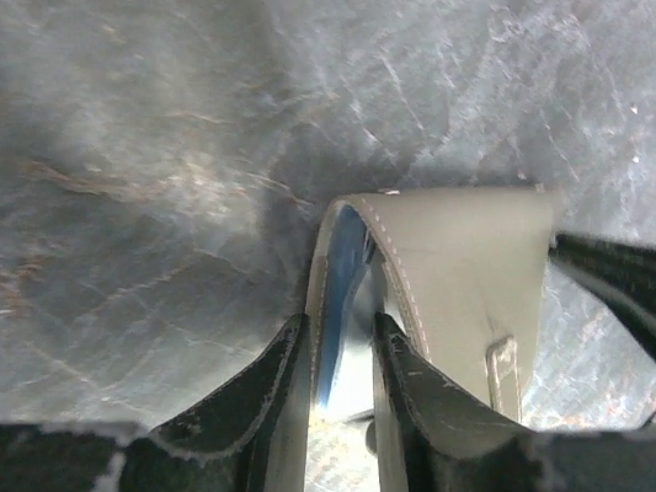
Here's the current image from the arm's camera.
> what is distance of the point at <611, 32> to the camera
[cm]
19.5
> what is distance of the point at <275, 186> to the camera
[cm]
13.9
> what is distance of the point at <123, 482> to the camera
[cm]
3.9
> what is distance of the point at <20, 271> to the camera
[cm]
11.3
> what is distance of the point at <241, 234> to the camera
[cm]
13.8
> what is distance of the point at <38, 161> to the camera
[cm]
10.9
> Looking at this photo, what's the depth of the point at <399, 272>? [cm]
13.5
